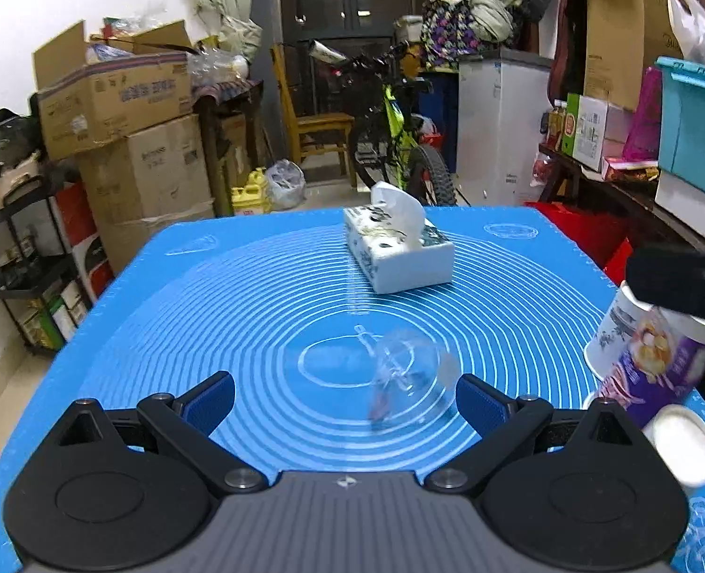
Input: distance camera the blue mat at (253, 314)
(in cm) No need to be exact. Format: JSON
Output: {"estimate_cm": 36}
Input: Please report the distance between the lens and the white tissue box at (401, 251). (in cm) No need to be exact. Format: JSON
Output: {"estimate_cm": 35}
Input: i need the depth for the table stand cardboard boxes at (126, 140)
(in cm) No need to be exact. Format: JSON
Output: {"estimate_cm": 76}
Input: Is the cluttered shelf at (629, 173) less than 200 centimetres out from the lens? Format: JSON
Output: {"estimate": true}
Input: Of the point at (553, 329) and the bicycle at (394, 140), which lies nearer to the camera? Format: JSON
Output: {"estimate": "point at (553, 329)"}
Input: Figure out whether the point at (439, 202) or the point at (163, 424) is nearer the camera. Format: JSON
Output: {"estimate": "point at (163, 424)"}
Input: distance from camera to the white freezer at (502, 131) (cm)? No need to be exact. Format: JSON
Output: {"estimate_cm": 127}
